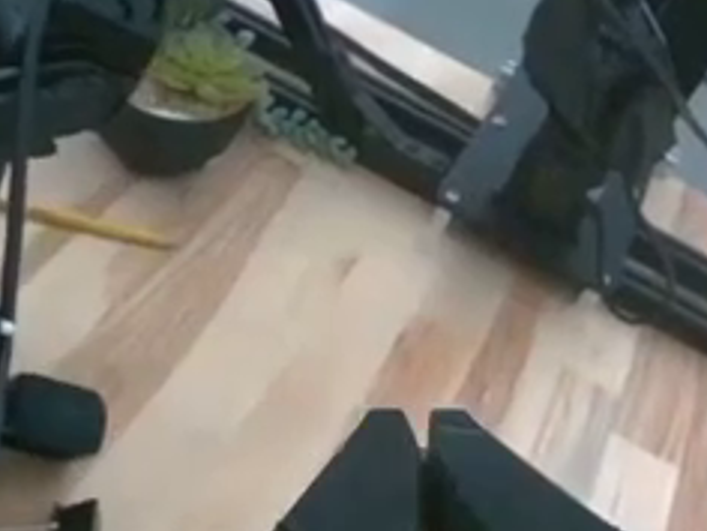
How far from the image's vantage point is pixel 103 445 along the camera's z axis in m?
0.45

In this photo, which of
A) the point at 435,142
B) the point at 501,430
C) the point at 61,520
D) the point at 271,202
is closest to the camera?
the point at 61,520

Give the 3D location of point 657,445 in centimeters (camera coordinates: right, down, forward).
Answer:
(17.5, 10.4, 56.5)

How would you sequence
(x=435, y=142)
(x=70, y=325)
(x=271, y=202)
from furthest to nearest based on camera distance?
(x=435, y=142), (x=271, y=202), (x=70, y=325)

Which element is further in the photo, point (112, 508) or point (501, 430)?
point (501, 430)

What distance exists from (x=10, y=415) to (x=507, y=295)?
0.32m

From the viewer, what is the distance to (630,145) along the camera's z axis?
0.59 m

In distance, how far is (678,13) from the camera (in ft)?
3.44

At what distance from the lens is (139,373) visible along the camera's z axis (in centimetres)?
48.3

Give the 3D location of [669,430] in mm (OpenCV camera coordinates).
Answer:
(185, 97, 576)

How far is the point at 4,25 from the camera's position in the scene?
37.5 cm

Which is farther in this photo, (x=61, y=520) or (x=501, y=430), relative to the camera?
(x=501, y=430)

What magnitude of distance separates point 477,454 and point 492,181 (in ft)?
1.82

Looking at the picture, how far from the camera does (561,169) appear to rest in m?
0.61

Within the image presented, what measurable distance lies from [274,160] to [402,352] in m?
0.16

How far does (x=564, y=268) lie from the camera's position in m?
0.62

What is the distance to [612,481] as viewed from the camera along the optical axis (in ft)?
1.75

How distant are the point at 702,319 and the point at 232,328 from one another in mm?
312

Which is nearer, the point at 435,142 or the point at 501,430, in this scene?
the point at 501,430

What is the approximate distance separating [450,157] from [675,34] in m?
0.51

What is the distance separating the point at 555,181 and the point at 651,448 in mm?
171

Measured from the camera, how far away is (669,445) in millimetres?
568

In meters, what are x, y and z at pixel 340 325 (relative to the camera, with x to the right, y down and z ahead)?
(-0.008, 0.034, 0.550)
